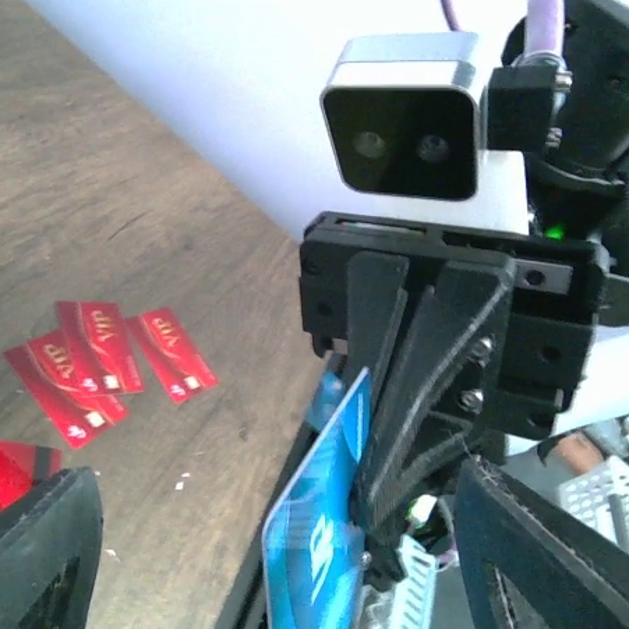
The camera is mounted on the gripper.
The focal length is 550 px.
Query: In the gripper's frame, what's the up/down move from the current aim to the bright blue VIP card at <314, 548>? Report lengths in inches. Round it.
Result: I'd say 1 inch down.
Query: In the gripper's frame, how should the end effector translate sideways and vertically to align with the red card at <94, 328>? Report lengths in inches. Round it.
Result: Go 6 inches to the left and 5 inches down.
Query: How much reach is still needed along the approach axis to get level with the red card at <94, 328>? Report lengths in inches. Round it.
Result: Around 13 inches forward.
